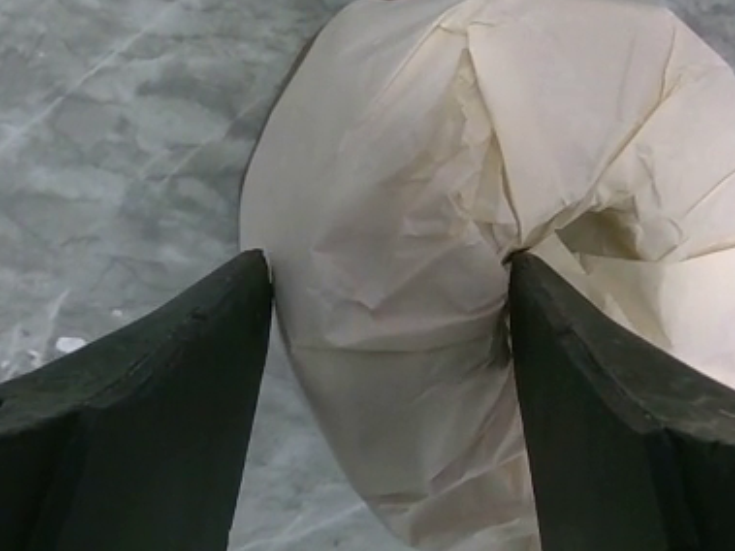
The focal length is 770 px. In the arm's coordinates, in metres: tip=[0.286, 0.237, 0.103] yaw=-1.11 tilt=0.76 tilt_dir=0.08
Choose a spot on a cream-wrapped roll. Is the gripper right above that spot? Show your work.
Cream-wrapped roll: at (462, 129)
Going straight down, the gripper lands at: (386, 272)
Gap right in the image ≈ 0.008 m
Gap up in the image ≈ 0.031 m
Image right, in the arm's axes = (cos(yaw), sin(yaw)) = (cos(-1.11), sin(-1.11)) = (0.445, -0.896)
Image up, in the arm's axes = (-sin(yaw), cos(yaw)) = (0.896, 0.445)
Move = gap right * image right + gap up * image up = 0.008 * (0.445, -0.896) + 0.031 * (0.896, 0.445) = (0.031, 0.007) m
New position = tip + move = (0.286, 0.237) + (0.031, 0.007) = (0.317, 0.244) m
Length of the move = sqrt(0.031^2 + 0.007^2) = 0.032 m
Lined up (within 0.02 m)? 0.032 >= 0.02, so no
